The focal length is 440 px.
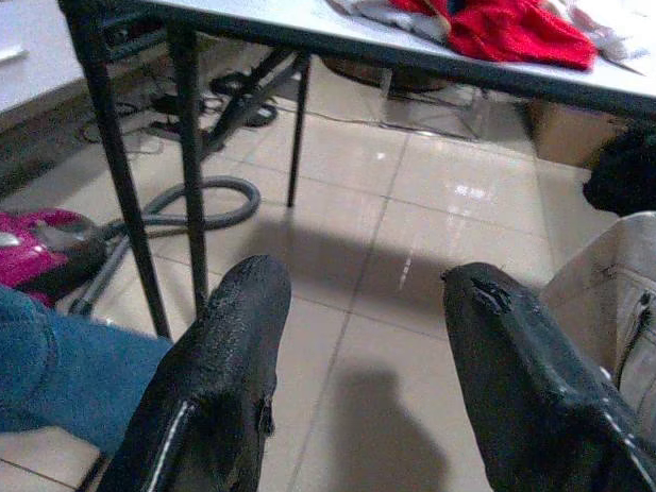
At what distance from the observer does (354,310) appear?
1.06 m

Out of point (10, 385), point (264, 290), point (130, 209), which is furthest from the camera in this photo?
point (130, 209)

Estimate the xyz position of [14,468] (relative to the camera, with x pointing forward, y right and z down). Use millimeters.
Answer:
(726, -529, 375)

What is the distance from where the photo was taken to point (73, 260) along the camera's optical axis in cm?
97.5

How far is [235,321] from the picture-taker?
7.0 centimetres

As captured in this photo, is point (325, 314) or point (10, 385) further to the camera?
point (325, 314)

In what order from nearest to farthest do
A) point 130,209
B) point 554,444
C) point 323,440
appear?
point 554,444 < point 130,209 < point 323,440

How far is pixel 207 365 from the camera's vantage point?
0.06 metres

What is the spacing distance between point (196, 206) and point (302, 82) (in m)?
0.48

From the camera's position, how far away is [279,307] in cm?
8.7

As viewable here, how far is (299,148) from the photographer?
117.5cm

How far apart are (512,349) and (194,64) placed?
573mm

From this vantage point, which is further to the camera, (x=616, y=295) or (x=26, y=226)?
(x=26, y=226)

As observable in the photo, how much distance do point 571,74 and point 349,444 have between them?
707 millimetres

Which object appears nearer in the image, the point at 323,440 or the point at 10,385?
the point at 10,385

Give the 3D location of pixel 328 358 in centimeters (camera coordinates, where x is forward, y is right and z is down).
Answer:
(95.0, 0.0, 25.0)

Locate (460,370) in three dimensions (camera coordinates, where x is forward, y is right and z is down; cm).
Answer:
(8.7, 2.7, 2.5)

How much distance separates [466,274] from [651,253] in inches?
13.39

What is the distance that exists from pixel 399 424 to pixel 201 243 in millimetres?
525

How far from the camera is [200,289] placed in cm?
82.1

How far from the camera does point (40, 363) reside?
0.25 meters

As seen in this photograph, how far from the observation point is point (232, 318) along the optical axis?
0.07 m

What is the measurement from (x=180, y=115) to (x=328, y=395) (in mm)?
605
